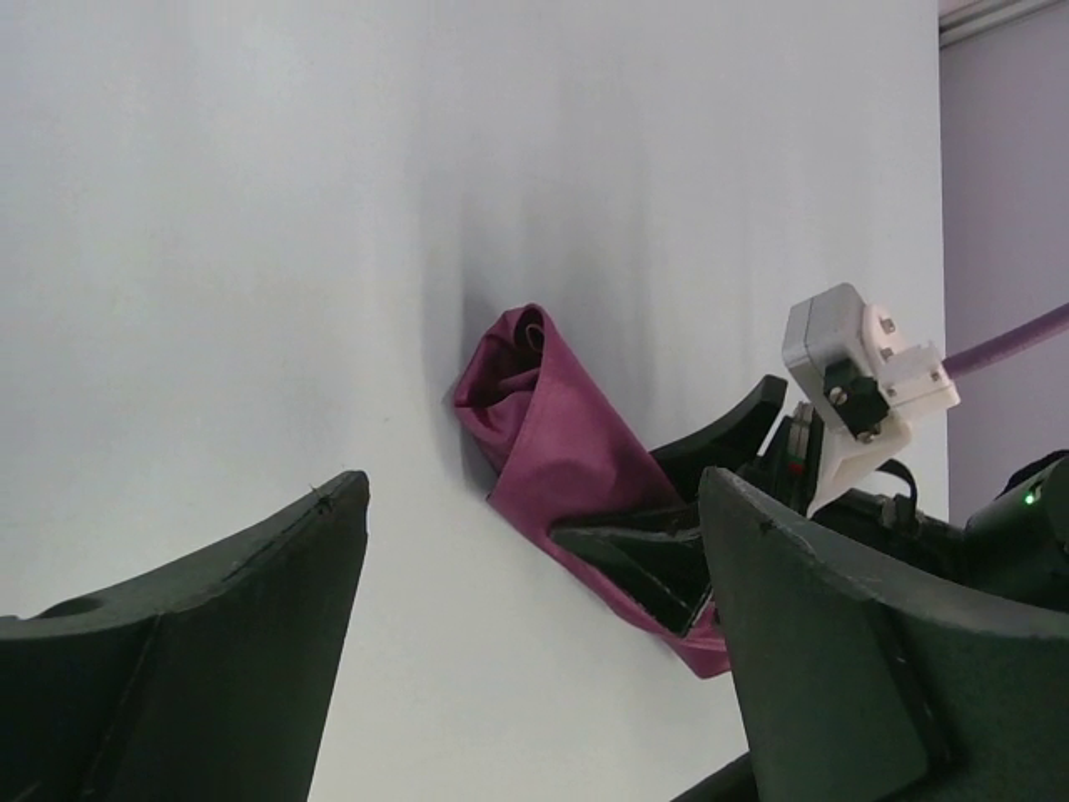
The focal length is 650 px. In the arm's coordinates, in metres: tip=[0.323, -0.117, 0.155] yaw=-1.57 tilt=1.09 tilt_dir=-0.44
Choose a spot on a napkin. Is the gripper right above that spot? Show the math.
Napkin: pixel (543, 420)
Where the gripper would land: (309, 459)
Offset right in the picture ≈ 0.087 m
Offset up in the picture ≈ 0.016 m
Picture right, in the arm's axes = (cos(yaw), sin(yaw)) = (cos(-1.57), sin(-1.57)) = (0.001, -1.000)
Picture up, in the arm's axes = (-sin(yaw), cos(yaw)) = (1.000, 0.001)
Move = offset right × picture right + offset up × picture up = 0.087 × (0.001, -1.000) + 0.016 × (1.000, 0.001) = (0.016, -0.087) m
Target = tip + move = (0.323, -0.117) + (0.016, -0.087) = (0.339, -0.204) m
Distance to move = √(0.016² + (-0.087)²) = 0.088 m
Lined up (within 0.02 m)? 0.088 ≥ 0.02, so no
